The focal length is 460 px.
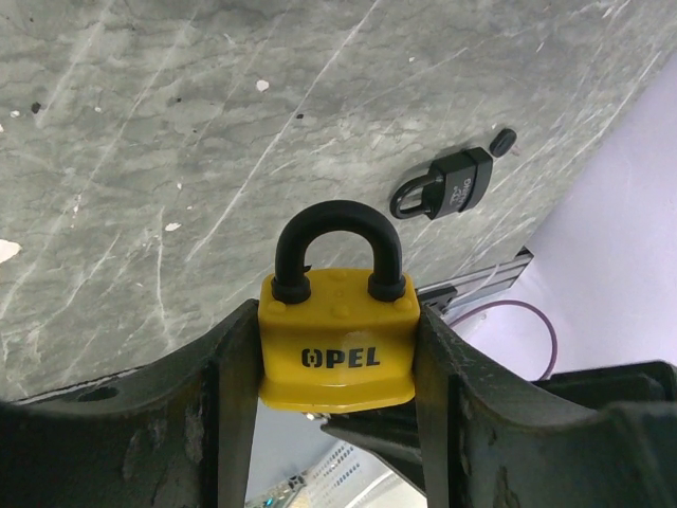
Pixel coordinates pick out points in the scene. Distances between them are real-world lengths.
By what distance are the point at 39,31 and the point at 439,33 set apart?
0.669 feet

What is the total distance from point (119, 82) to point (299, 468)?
79.2 cm

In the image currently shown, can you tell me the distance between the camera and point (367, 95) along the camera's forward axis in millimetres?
276

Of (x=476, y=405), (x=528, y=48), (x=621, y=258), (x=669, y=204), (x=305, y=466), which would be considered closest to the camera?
(x=476, y=405)

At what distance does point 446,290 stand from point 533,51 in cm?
31.6

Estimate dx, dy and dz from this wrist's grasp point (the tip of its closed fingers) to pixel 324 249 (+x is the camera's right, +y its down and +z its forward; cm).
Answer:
(-1.2, -2.2, 22.0)

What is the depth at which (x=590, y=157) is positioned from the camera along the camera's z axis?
55.3cm

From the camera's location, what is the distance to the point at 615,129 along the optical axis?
0.578 m

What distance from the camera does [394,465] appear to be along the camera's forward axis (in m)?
0.191

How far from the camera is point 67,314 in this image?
0.269 meters

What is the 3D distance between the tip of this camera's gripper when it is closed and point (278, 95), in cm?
14.1

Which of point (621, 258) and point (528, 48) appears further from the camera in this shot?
point (621, 258)

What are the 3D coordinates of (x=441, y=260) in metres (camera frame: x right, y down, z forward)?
(0.118, 0.008, 0.516)

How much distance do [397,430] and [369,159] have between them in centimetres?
19.7

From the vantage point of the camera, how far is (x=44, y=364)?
288 mm

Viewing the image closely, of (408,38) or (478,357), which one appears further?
(408,38)

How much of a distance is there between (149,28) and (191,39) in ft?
0.059

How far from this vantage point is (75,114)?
19.4 centimetres

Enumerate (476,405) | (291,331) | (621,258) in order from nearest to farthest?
(476,405), (291,331), (621,258)

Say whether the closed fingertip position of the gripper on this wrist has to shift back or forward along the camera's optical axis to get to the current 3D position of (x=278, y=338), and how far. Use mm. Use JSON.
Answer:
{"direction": "back", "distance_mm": 27}

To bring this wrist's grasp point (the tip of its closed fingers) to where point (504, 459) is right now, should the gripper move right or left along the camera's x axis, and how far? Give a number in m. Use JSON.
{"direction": "right", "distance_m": 0.017}

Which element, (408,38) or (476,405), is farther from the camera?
(408,38)

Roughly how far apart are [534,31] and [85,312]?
35.1 cm

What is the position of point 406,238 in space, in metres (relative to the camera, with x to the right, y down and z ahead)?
(0.065, -0.014, 0.431)

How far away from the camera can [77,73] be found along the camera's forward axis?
0.184 m

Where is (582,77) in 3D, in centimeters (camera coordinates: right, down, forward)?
(22.1, -16.0, 40.2)

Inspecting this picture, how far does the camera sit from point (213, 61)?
0.689 ft
